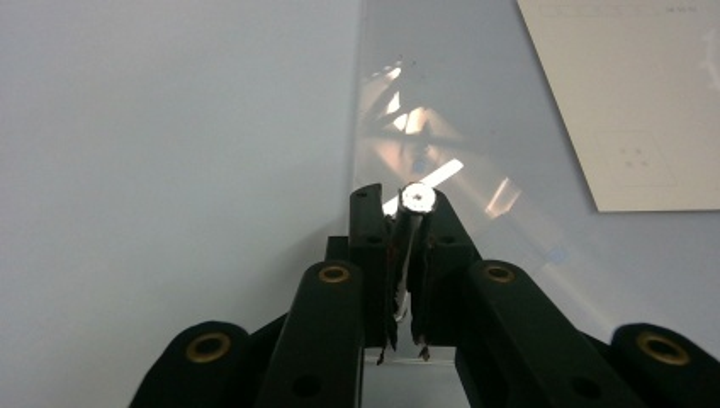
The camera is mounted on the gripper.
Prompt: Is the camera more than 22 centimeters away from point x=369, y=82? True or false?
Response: false

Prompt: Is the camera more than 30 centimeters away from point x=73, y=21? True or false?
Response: false

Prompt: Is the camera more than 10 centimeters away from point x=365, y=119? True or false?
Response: true

